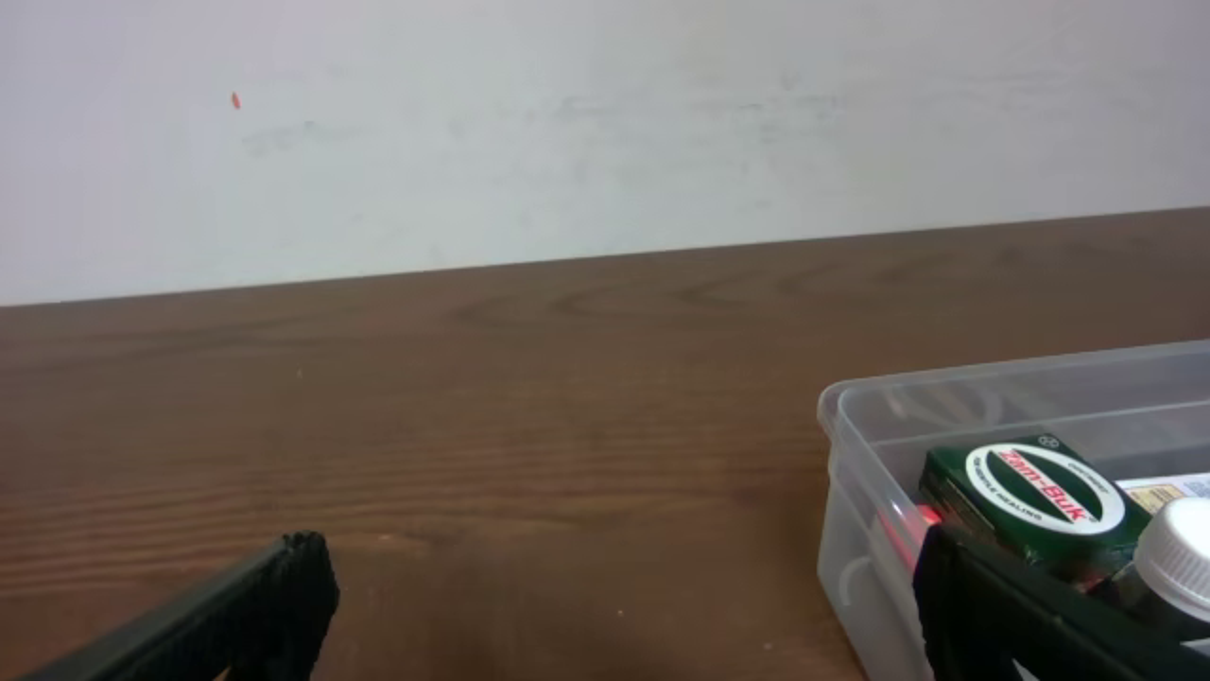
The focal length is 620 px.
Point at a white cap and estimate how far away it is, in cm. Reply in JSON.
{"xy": [1175, 541], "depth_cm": 16.2}
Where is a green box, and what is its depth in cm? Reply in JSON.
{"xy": [1018, 488], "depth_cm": 24.3}
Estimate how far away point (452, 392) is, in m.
0.426
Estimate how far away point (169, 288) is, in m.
0.568
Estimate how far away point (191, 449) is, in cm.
38.0
